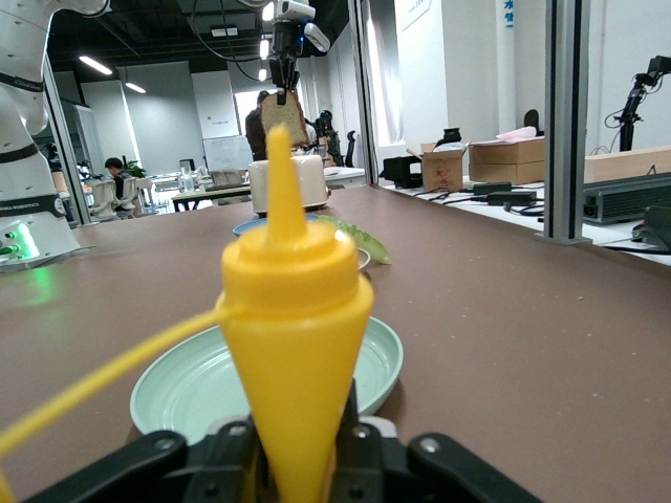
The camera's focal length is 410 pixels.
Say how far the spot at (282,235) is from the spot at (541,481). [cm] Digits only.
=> 20.1
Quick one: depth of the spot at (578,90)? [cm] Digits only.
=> 54.9
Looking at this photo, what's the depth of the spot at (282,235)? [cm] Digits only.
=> 9.3
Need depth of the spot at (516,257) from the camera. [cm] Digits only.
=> 56.7
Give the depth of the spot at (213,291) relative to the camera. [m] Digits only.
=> 0.573
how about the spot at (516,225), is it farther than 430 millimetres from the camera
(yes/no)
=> Yes
